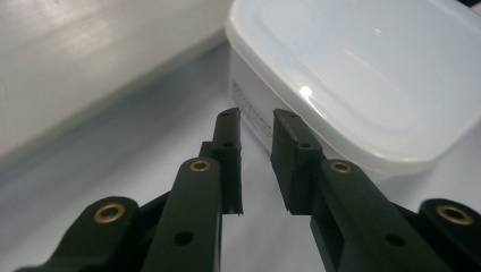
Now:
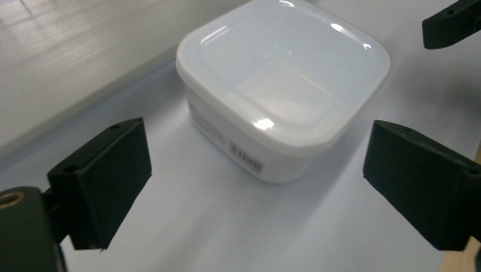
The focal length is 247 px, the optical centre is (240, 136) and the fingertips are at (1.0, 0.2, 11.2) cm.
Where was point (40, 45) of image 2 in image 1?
[34, 30]
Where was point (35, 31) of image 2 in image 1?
[29, 10]
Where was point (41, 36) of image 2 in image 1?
[36, 18]
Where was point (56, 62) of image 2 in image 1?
[53, 55]
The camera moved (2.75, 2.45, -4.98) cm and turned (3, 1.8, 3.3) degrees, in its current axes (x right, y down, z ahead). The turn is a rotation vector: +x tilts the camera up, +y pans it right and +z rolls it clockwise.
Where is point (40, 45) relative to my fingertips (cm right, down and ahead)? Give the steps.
Same point in image 1: (34, 30)
Lens distortion: small
Without the rotation = (34, 30) rotated by (-3, -1.8, -3.3) degrees = (19, 55)
Disparity in x = 19 - 40 = -21 px
Pixels from centre = 19 - 240 = -221 px
Depth = (focal length · move right - pixels from centre · move ahead) / disparity = (247 · 2.75 - (-221) · (-4.98)) / (-21) = (679.25 - 1100.58) / (-21) = -421.33 / (-21) = 20.1 cm
Right of the camera ≈ -16.5 cm
Down from the camera ≈ -7.4 cm
Offset = (right, down, depth) - fingertips = (-16.5, -7.4, 20.1) - (1.0, 0.2, 11.2) = (-17.5, -7.6, 8.9) cm
Between the fingers? no
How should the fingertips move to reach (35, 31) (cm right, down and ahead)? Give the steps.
Same point in image 1: (29, 10)
Lens distortion: small
Without the rotation = (29, 10) rotated by (-3, -1.8, -3.3) degrees = (14, 35)
Disparity in x = 14 - 35 = -21 px
Pixels from centre = 14 - 240 = -226 px
Depth = (focal length · move right - pixels from centre · move ahead) / disparity = (247 · 2.75 - (-226) · (-4.98)) / (-21) = (679.25 - 1125.48) / (-21) = -446.23 / (-21) = 21.2 cm
Right of the camera ≈ -17.7 cm
Down from the camera ≈ -9.2 cm
Offset = (right, down, depth) - fingertips = (-17.7, -9.2, 21.2) - (1.0, 0.2, 11.2) = (-18.7, -9.4, 10.0) cm
Between the fingers? no
